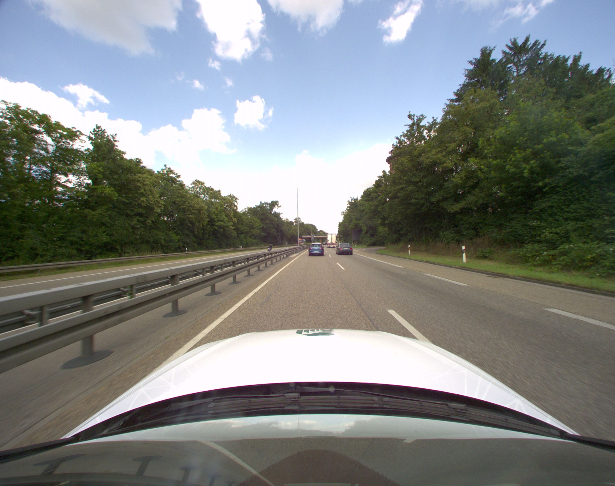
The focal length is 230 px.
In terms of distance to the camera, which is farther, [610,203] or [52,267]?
[52,267]

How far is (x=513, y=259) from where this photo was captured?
41.7 ft

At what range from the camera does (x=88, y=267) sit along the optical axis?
17887 mm

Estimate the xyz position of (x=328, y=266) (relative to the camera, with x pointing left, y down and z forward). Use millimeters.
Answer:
(-1025, 1569, 14528)

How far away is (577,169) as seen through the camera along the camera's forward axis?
33.2ft

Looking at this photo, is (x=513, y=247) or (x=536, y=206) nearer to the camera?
(x=536, y=206)

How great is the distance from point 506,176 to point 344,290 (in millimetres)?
12918

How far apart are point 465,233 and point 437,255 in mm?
2713

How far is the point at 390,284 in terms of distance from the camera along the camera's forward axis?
8351 millimetres

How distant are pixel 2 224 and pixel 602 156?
33.0 metres

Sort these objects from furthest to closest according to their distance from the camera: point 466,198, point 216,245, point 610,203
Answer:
point 216,245
point 466,198
point 610,203

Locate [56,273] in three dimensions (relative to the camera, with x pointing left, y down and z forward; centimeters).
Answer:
(1661, 203, 1495)

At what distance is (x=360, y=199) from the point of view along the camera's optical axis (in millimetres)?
73022

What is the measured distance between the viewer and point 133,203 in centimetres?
2395

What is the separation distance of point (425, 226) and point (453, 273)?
1609 centimetres

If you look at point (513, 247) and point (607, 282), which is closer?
point (607, 282)

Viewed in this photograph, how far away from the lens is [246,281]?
956 cm

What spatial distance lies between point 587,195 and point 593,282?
19.0ft

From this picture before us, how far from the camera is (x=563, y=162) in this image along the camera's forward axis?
34.4 feet

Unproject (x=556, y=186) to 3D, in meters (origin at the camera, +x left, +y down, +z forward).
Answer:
(-12.37, -2.75, 11.62)

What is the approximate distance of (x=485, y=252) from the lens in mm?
14645

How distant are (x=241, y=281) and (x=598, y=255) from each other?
46.7ft

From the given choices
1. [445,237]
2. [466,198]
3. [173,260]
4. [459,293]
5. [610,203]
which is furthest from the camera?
[173,260]
